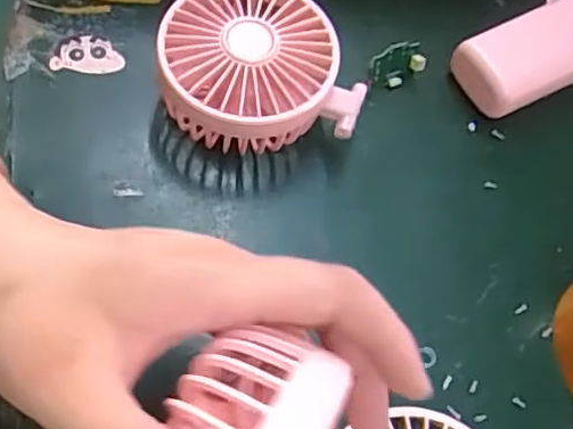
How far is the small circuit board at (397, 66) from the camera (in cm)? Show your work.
Edge pixels: (369, 84), (420, 48)
Real span ≈ 3.4 cm
Span in the image = √((420 − 369)² + (84 − 48)²) = 62 px
Focal length ≈ 650 px
Depth = focal length × real span / span in the image = 650 × 3.4 / 62 = 35.6 cm
